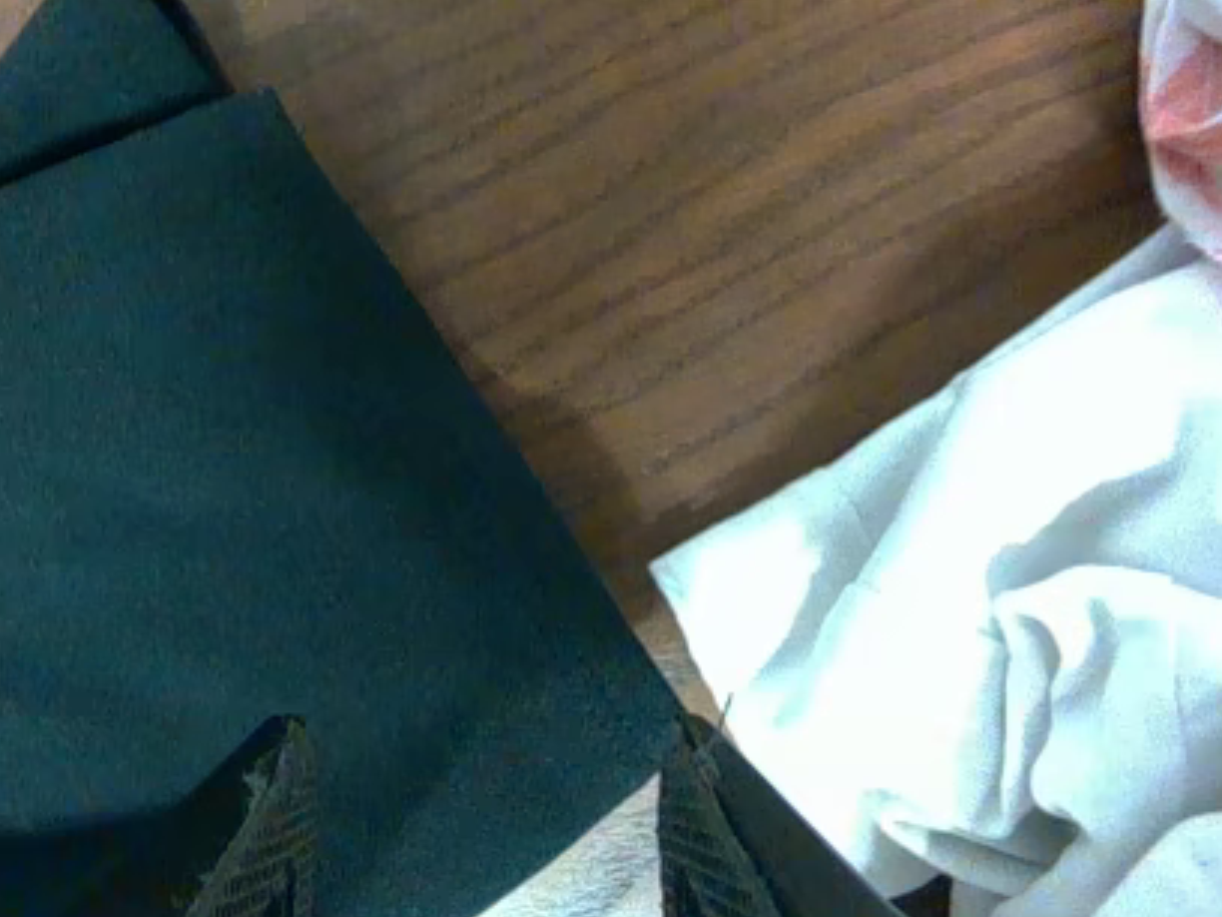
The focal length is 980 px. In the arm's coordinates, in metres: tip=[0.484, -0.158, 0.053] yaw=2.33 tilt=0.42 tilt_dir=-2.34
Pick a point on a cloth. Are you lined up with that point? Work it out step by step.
Cloth: at (40, 489)
Where the gripper would land: (496, 650)
Error right in the image ≈ -0.074 m
Error up in the image ≈ 0.026 m
Image right, in the arm's axes = (cos(yaw), sin(yaw)) = (cos(2.33), sin(2.33)) = (-0.688, 0.725)
Image up, in the arm's axes = (-sin(yaw), cos(yaw)) = (-0.725, -0.688)
Move = error right × image right + error up × image up = -0.074 × (-0.688, 0.725) + 0.026 × (-0.725, -0.688) = (0.032, -0.072) m
Target = tip + move = (0.484, -0.158) + (0.032, -0.072) = (0.516, -0.230) m
Length of the move = √(0.032² + (-0.072)²) = 0.079 m
Lined up (within 0.02 m)? 0.079 ≥ 0.02, so no
